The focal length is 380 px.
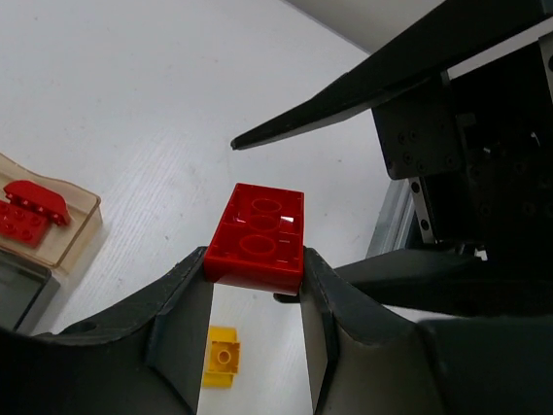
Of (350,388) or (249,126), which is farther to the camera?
(249,126)

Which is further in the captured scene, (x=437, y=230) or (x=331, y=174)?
(x=331, y=174)

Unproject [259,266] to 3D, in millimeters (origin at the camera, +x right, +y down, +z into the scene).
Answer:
(-5, 19, 124)

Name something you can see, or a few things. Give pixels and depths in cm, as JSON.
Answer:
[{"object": "red brick", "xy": [257, 237], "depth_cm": 13.4}, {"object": "pale orange-tan bin", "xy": [78, 235], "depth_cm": 35.2}]

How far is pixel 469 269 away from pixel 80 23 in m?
0.556

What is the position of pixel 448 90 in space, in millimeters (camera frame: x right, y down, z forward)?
(70, -47, 156)

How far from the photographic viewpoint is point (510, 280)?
0.431 feet

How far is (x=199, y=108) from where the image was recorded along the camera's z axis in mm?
512

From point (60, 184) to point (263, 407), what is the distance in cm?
31.7

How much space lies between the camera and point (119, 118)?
47.1 cm

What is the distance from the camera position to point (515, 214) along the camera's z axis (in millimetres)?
144

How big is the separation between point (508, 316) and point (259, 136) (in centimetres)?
11.7

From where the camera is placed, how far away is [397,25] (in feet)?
2.105

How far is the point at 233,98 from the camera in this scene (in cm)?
53.5

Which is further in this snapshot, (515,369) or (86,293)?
(86,293)

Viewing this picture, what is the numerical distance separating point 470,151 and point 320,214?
35.9 cm

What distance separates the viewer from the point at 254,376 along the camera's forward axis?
418 mm

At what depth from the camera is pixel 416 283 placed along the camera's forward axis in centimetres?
14.7
